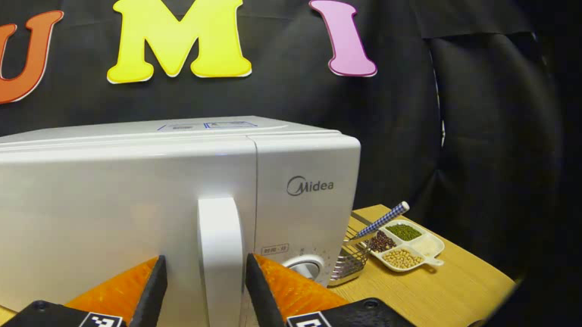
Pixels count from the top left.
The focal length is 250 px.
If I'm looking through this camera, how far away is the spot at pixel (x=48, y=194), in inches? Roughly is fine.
It's 3 in away.
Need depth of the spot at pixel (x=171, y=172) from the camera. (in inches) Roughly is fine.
Looks like 4 in.
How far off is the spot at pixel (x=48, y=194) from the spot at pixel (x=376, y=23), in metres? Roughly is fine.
My estimate is 0.88 m.
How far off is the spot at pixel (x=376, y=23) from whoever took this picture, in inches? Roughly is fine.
Somewhere near 25 in.
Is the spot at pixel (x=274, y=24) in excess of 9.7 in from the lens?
yep
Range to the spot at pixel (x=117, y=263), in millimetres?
Depth: 108 mm.
